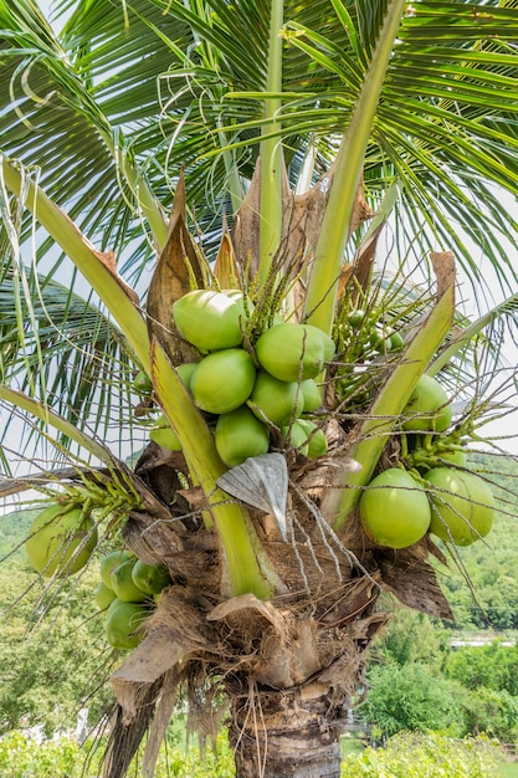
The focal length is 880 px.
Operator: Measure longest side of the coconut stalk seen at (386,411). In m, please.
Robot: 0.76 m
Operator: From this photo, how wide is the young coconut seen at (394,510) in m?
Robot: 0.19 m
Operator: depth of the coconut stalk seen at (386,411)
In m, please.
Robot: 2.54 m
Operator: 0.2 m of clearance, enough for the coconut cluster seen at (250,378)?
Robot: no
